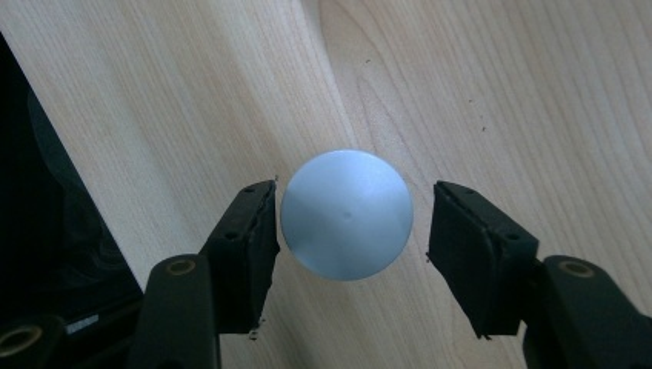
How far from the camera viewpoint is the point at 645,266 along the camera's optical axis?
0.528ft

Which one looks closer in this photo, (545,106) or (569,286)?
(569,286)

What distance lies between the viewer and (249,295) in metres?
0.072

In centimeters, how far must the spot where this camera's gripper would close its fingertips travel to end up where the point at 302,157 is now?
4.7

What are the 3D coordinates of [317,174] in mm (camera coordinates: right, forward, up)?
(-2, 101, 3)

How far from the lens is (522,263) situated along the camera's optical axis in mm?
68

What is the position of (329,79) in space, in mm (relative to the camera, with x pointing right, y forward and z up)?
(2, 149, 47)

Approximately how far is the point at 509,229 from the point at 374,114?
0.091 meters

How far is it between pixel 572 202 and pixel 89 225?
307mm

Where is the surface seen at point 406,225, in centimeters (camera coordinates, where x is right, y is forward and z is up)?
(2.4, 10.0, -1.2)

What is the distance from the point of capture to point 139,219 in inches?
5.94

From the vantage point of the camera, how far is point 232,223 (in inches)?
2.99

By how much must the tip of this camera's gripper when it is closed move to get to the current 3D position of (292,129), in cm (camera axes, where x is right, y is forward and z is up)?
(-2.3, 3.8, 3.1)

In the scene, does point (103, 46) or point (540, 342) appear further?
point (103, 46)

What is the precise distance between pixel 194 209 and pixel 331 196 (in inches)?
3.17

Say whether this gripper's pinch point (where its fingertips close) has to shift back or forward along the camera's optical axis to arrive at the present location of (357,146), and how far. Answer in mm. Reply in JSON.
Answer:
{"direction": "forward", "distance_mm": 40}

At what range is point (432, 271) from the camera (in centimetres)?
15.7

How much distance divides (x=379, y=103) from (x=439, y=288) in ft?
0.298

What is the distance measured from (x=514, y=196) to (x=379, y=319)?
0.086 meters

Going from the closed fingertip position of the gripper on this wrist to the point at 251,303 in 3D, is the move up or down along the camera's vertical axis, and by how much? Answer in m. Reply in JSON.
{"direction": "down", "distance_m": 0.019}

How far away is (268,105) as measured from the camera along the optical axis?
149 mm

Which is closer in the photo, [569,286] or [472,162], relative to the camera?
[569,286]

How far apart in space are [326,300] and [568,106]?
5.65 inches

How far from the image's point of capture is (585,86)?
6.01 inches

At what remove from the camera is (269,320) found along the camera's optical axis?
156 mm
